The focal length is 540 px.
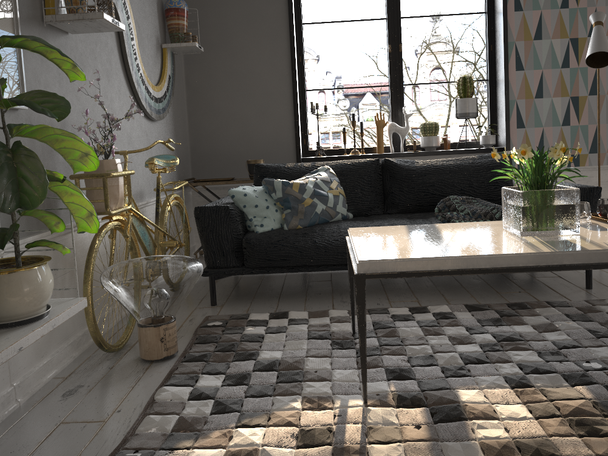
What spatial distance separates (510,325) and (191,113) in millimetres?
3203

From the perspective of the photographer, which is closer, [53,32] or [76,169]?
[76,169]

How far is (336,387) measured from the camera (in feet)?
6.50

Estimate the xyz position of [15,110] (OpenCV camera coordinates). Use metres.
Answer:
(-1.12, -0.45, 2.06)

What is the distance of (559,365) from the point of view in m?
2.05

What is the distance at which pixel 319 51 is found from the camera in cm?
3424

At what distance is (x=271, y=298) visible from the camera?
10.6 feet

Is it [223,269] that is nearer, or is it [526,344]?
[526,344]

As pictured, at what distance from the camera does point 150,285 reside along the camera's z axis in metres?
2.17

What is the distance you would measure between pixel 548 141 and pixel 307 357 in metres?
3.34

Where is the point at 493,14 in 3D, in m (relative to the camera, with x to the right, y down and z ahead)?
(1.66, -1.87, 4.59)

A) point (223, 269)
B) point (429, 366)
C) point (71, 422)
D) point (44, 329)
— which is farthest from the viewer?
point (223, 269)

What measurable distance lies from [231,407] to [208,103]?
3.27 metres

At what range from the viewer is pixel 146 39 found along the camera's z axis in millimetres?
3632

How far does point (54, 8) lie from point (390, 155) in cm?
300

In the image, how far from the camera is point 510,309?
2.72m

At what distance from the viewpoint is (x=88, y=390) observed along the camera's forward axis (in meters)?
2.12

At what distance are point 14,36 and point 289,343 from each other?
1.60 m

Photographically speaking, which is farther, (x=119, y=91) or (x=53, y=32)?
(x=119, y=91)

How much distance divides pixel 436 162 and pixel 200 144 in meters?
2.11

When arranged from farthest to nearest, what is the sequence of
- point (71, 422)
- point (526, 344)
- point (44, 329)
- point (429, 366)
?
point (526, 344)
point (429, 366)
point (71, 422)
point (44, 329)

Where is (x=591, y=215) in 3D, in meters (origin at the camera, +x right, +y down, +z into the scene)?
(1.28, -0.06, 2.39)

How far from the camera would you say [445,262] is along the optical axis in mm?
1753
